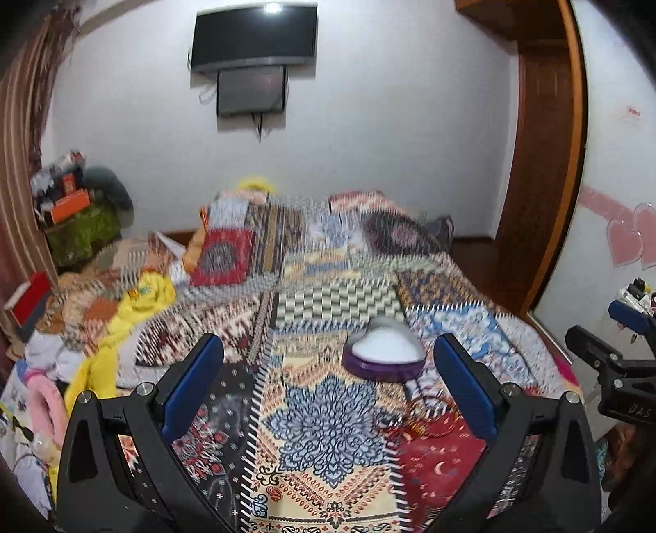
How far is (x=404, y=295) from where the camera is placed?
0.438m

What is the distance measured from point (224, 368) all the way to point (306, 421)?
0.119 meters

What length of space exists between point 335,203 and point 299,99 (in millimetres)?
829

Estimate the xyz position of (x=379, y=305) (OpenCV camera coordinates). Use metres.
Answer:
(0.085, 0.069, 0.411)

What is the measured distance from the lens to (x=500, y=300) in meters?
1.408

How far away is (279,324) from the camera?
1.206 feet

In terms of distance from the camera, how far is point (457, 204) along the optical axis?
1844 mm

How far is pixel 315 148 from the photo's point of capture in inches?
56.72

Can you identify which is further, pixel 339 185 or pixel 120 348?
pixel 339 185

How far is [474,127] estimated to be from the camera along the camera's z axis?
1511 millimetres

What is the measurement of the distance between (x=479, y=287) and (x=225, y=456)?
1790mm

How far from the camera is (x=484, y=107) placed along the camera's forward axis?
1.427 metres

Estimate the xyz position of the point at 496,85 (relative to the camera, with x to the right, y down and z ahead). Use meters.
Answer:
(1.384, -1.475, 1.328)

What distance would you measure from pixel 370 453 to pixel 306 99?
1595 mm

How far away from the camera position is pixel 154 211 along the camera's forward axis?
1.387 m

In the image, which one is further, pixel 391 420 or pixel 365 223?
pixel 365 223

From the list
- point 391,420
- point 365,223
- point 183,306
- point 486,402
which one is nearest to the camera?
point 486,402

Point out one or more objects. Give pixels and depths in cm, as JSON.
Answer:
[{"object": "yellow garment", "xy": [139, 295], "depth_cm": 48.8}]
